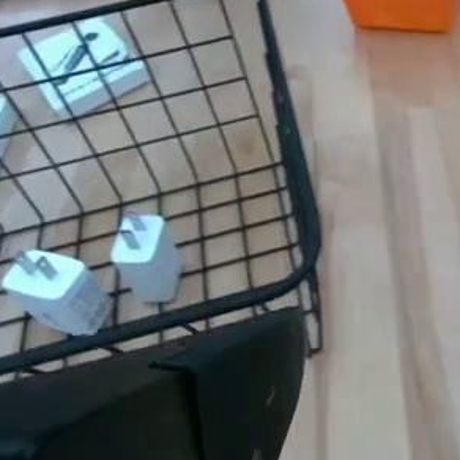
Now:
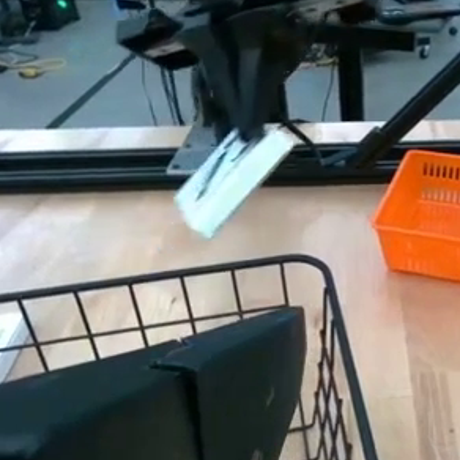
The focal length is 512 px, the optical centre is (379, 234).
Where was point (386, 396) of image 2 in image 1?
[350, 134]
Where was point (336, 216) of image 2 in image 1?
out of view
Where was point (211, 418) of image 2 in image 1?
on the gripper
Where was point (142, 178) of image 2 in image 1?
out of view
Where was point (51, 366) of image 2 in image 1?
[43, 140]
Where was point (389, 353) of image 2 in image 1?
[354, 100]
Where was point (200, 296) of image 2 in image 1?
[172, 70]
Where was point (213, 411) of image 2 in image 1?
on the gripper
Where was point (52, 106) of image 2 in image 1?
out of view
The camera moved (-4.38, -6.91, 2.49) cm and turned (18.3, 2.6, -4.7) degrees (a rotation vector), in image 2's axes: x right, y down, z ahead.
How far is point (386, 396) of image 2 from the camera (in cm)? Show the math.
In image 1: (350, 134)
Lens distortion: small
Corrected for the turn = (350, 134) rotated by (-18.3, -2.6, 4.7) degrees = (328, 296)
Disparity in y = 296 - 396 = -100 px
Pixels from centre = 296 - 234 = 62 px
Depth = (focal length × move down - pixels from centre × move ahead) / disparity = (512 × (-6.91) - 62 × 2.49) / (-100) = (-3537.92 - 154.38) / (-100) = -3692.3 / (-100) = 36.9 cm
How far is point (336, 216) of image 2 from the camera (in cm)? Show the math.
In image 1: out of view, so can't triangulate
Estimated depth ≈ 55.0 cm
